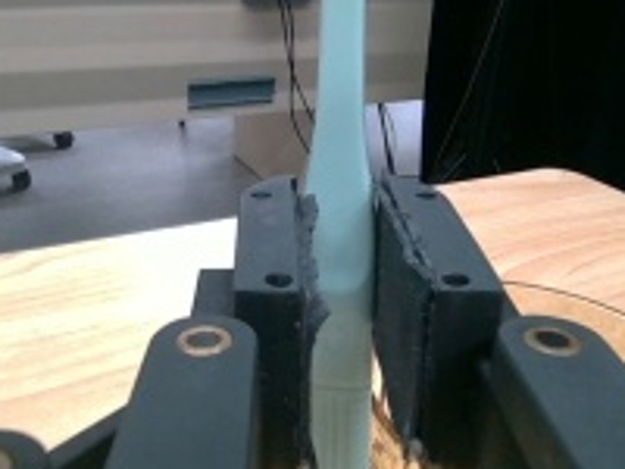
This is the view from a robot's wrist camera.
Comparing the spot at pixel (57,73) and the pale green toothbrush @ (339,182), the smaller distance from the camera belongs to the pale green toothbrush @ (339,182).
In the real scene, the pale green toothbrush @ (339,182) and the spot at pixel (589,229) are separated by 40.4 cm, point to point.
Judging by eye, the spot at pixel (251,164) is 216.4 cm from the camera.
Given the spot at pixel (589,229) and the spot at pixel (35,104), the farther one from the lens is the spot at pixel (35,104).
The distance from the camera to the spot at pixel (298,314) is 8.0 cm.
The distance between the camera and the spot at pixel (539,376) comes out to 6.8 cm.
The segment joining the spot at pixel (298,314) and the spot at pixel (251,164) has a length of 210.7 cm.
